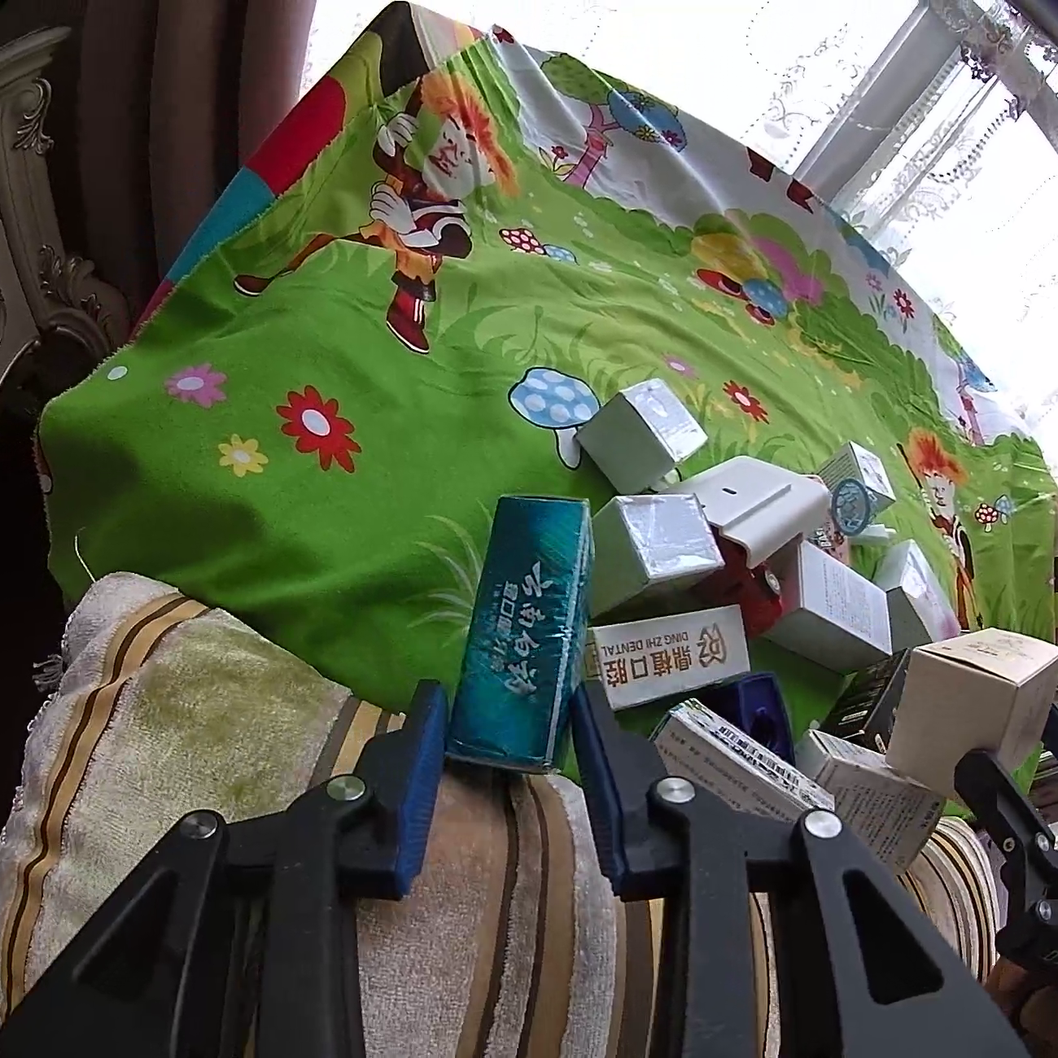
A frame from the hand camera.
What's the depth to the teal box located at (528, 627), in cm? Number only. 12.2
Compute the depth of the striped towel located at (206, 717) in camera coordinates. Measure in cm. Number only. 9.6
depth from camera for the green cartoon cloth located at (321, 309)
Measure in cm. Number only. 18.2
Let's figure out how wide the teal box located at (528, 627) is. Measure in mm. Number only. 29
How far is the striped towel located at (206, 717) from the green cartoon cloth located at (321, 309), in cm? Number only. 16.7
